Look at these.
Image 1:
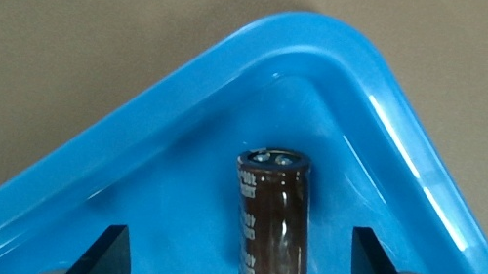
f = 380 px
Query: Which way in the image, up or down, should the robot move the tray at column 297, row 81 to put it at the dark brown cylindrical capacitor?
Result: down
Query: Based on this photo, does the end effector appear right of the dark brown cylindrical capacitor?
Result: nope
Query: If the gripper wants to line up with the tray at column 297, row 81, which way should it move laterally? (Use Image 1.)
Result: right
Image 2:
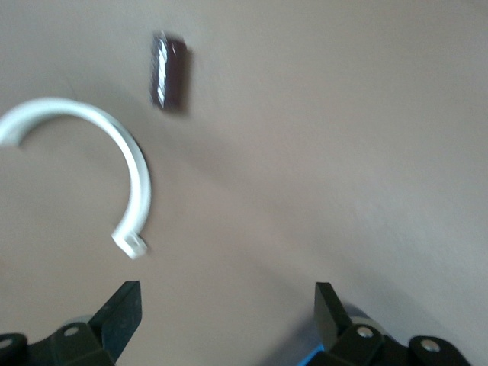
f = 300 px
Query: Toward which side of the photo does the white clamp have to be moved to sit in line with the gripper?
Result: right
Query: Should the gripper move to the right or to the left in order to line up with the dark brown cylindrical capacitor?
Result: left
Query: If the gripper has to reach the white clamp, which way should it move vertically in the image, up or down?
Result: up
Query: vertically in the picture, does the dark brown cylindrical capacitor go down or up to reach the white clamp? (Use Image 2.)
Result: down
